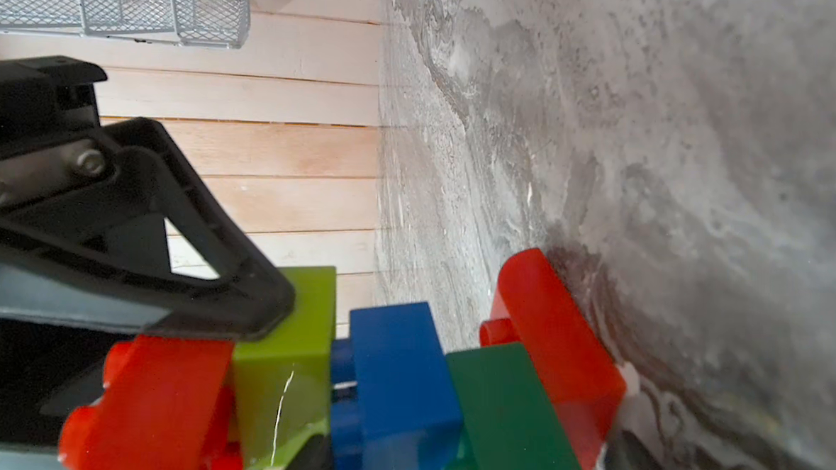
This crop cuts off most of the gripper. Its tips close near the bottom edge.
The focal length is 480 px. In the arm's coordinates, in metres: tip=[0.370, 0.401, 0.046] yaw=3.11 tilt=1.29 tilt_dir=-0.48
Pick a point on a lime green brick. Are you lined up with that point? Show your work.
Lime green brick: at (283, 389)
Where the gripper would land if lowered straight down: (479, 461)
Offset right in the picture ~ -0.011 m
Offset up in the picture ~ 0.014 m
Picture right, in the arm's axes = (cos(yaw), sin(yaw)) = (cos(3.11), sin(3.11)) = (-1.000, 0.032)
Picture up, in the arm's axes = (-sin(yaw), cos(yaw)) = (-0.032, -1.000)
Move = offset right * picture right + offset up * picture up = -0.011 * (-1.000, 0.032) + 0.014 * (-0.032, -1.000) = (0.011, -0.014) m
Goal = tip + move = (0.370, 0.401) + (0.011, -0.014) = (0.381, 0.387) m
Length of the move = sqrt(0.011**2 + (-0.014)**2) = 0.018 m
Lined up (within 0.02 m)? 0.018 < 0.02, so yes
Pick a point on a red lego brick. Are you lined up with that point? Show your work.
Red lego brick: at (537, 315)
Where the gripper would land if lowered straight down: (479, 461)
Offset right in the picture ~ -0.018 m (as if seen from straight overhead; perspective puts the point's pixel right of the landing spot)
Offset up in the picture ~ 0.021 m
Picture right, in the arm's axes = (cos(yaw), sin(yaw)) = (cos(3.11), sin(3.11)) = (-1.000, 0.032)
Picture up, in the arm's axes = (-sin(yaw), cos(yaw)) = (-0.032, -1.000)
Move = offset right * picture right + offset up * picture up = -0.018 * (-1.000, 0.032) + 0.021 * (-0.032, -1.000) = (0.017, -0.022) m
Goal = tip + move = (0.370, 0.401) + (0.017, -0.022) = (0.387, 0.379) m
Length of the move = sqrt(0.017**2 + (-0.022)**2) = 0.028 m
Lined up (within 0.02 m)? 0.028 >= 0.02, so no
